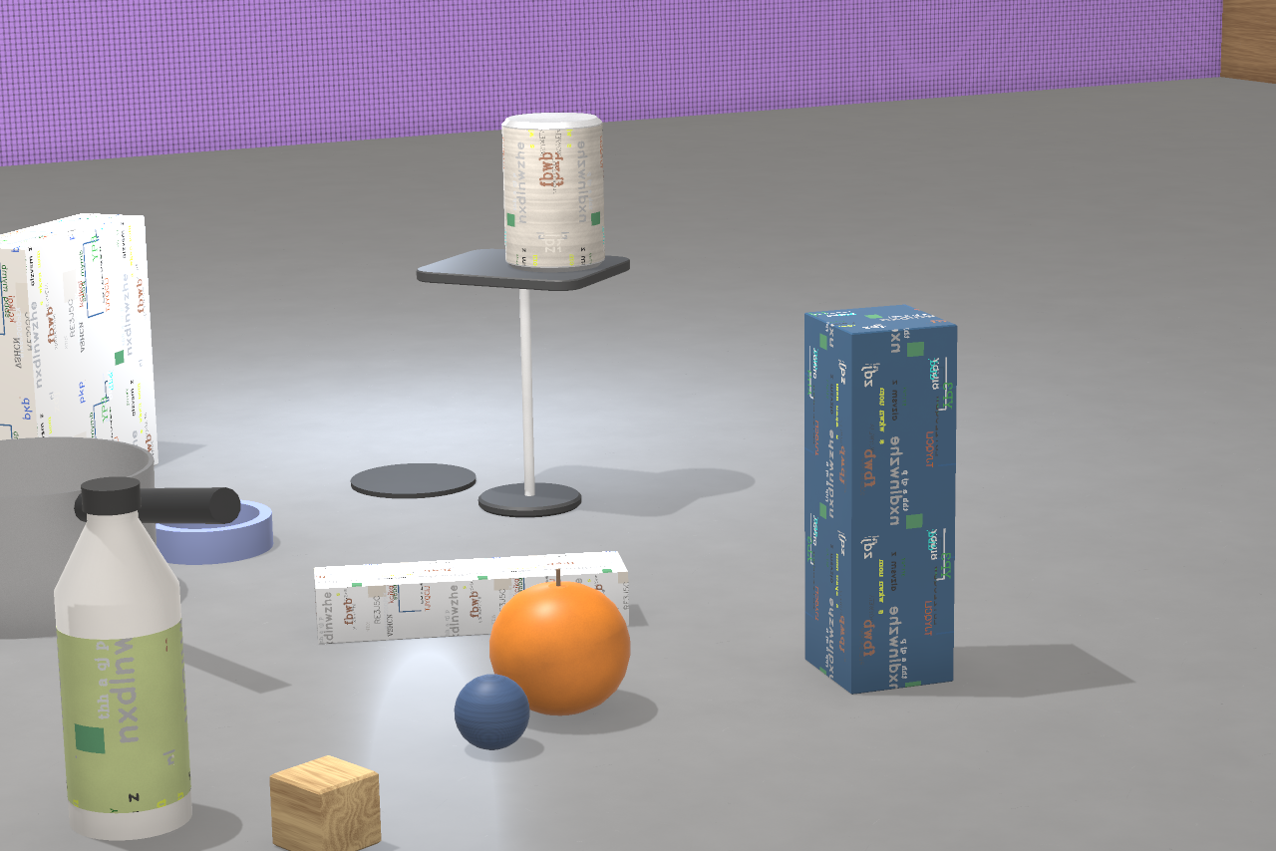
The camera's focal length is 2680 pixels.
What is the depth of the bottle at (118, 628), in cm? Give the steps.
Actual size ≈ 18.8 cm
Opposite edges: (109, 478), (132, 839)
Size in pixels = sqrt((132 - 109)^2 + (839 - 478)^2) = 362 px
Distance = focal length * actual size / size in pixels = 2680 * 18.8 / 362 = 139.2 cm
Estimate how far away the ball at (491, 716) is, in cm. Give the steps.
Actual size ≈ 4.2 cm
Opposite edges: (491, 674), (491, 749)
Size in pixels = 749 - 674 = 75 px
Distance = focal length * actual size / size in pixels = 2680 * 4.2 / 75 = 150.1 cm
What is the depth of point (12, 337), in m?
2.013
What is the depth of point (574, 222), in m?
1.956
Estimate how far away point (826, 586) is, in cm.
161.9
